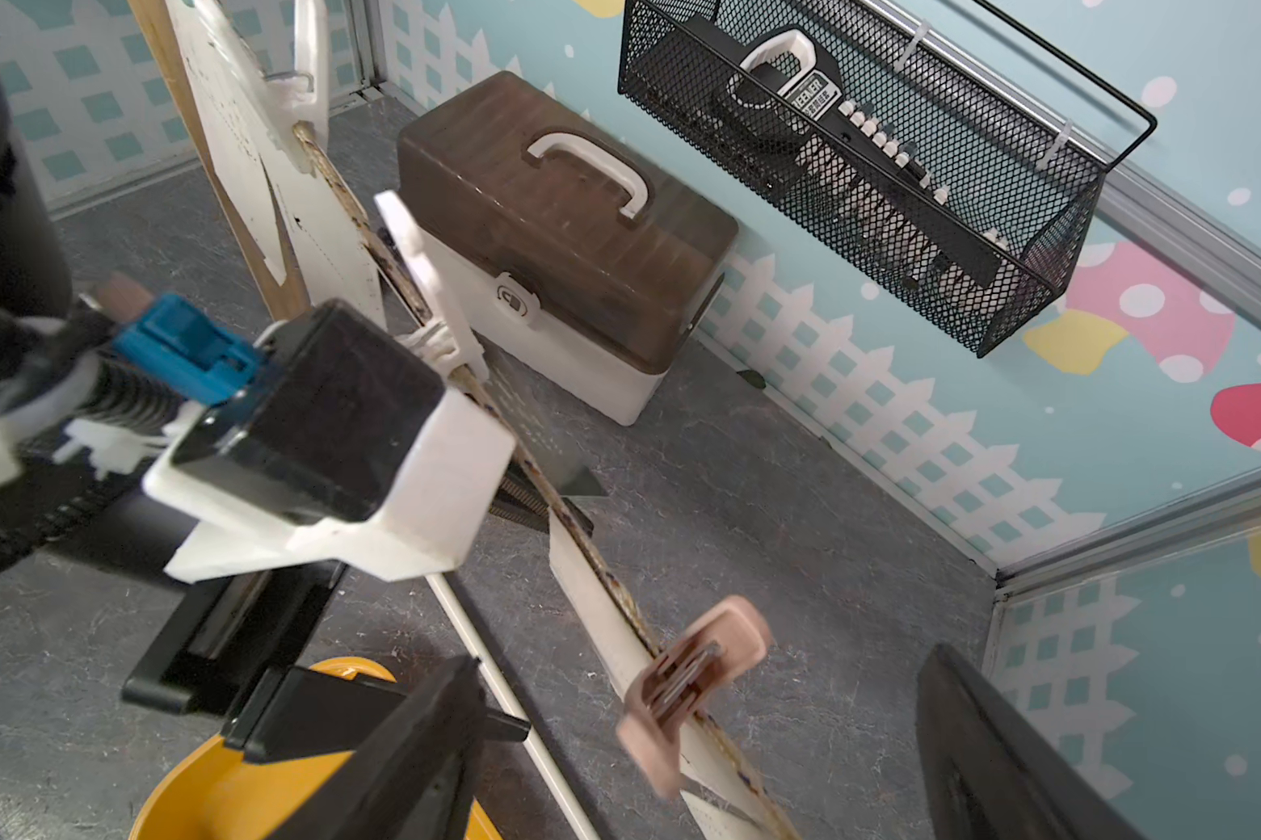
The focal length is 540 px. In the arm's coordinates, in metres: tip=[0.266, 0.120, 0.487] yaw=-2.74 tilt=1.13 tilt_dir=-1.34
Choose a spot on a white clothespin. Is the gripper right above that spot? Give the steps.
White clothespin: pixel (287, 96)
Going straight down, the gripper lands at: (637, 727)
Offset right in the picture ≈ -0.137 m
Offset up in the picture ≈ 0.170 m
Picture right, in the arm's axes = (cos(yaw), sin(yaw)) = (cos(-2.74), sin(-2.74)) = (-0.920, -0.391)
Picture up, in the arm's axes = (-sin(yaw), cos(yaw)) = (0.391, -0.920)
Move = offset right × picture right + offset up × picture up = -0.137 × (-0.920, -0.391) + 0.170 × (0.391, -0.920) = (0.193, -0.103) m
Target = tip + move = (0.266, 0.120) + (0.193, -0.103) = (0.459, 0.017) m
Length of the move = √(0.193² + (-0.103)²) = 0.219 m
Lined up (within 0.02 m)? 0.219 ≥ 0.02, so no
